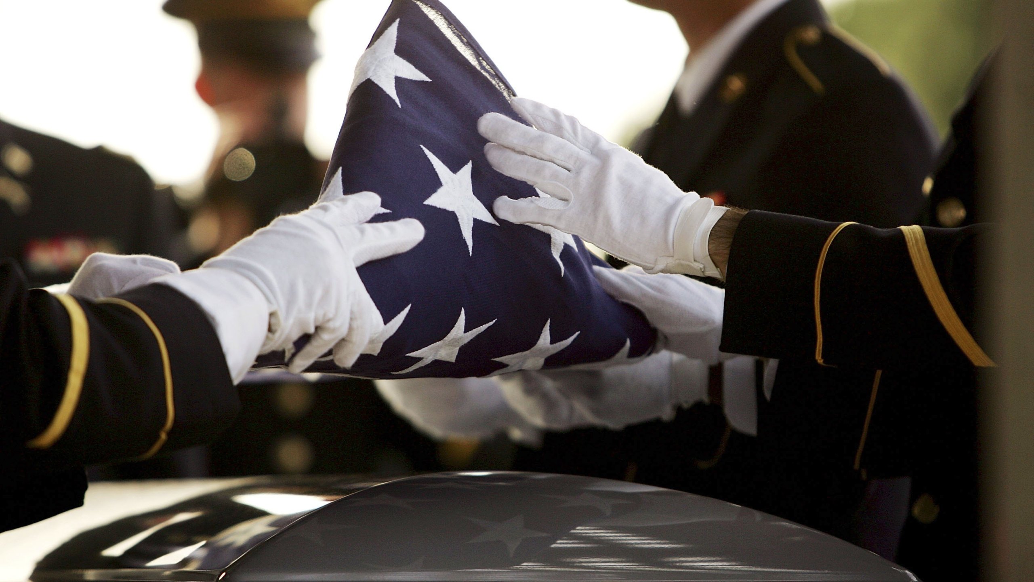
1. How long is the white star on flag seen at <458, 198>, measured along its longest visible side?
about 4.3 inches
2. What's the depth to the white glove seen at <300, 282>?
about 37.7 inches
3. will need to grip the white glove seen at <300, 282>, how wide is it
about 4.9 inches
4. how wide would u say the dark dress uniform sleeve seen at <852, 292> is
about 5.1 inches
